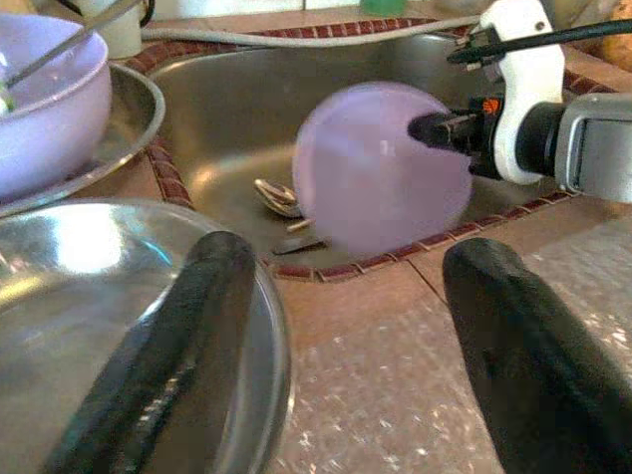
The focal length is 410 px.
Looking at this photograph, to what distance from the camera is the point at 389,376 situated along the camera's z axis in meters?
0.160

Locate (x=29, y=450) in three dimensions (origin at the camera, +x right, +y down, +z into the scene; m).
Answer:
(-0.096, 0.072, 0.136)

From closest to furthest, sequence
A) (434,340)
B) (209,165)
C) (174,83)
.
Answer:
(434,340) → (174,83) → (209,165)

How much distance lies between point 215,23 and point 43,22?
25.1cm

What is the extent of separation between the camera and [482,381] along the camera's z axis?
0.081 metres

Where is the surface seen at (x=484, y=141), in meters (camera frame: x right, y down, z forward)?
(0.115, -0.065, 0.273)

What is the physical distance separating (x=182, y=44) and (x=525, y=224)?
1.185 ft

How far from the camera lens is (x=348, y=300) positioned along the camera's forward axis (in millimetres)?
186

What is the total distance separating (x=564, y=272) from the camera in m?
0.204

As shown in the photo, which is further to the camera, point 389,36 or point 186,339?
point 389,36

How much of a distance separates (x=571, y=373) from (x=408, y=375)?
0.107 metres

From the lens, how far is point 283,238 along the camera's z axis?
440mm

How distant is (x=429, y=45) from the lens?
50.7 cm

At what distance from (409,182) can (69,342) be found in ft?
0.886

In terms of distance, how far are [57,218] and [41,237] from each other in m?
0.011

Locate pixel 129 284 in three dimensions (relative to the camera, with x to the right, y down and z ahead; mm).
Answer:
(-83, 21, 178)

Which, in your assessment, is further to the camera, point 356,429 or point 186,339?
point 356,429

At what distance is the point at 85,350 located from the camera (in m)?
0.162

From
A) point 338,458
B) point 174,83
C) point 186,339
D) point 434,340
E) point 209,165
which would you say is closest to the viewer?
point 186,339

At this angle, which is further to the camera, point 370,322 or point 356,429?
point 370,322

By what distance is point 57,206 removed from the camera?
169mm

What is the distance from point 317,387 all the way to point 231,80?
1.217 ft

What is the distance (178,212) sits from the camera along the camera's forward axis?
17.2 centimetres
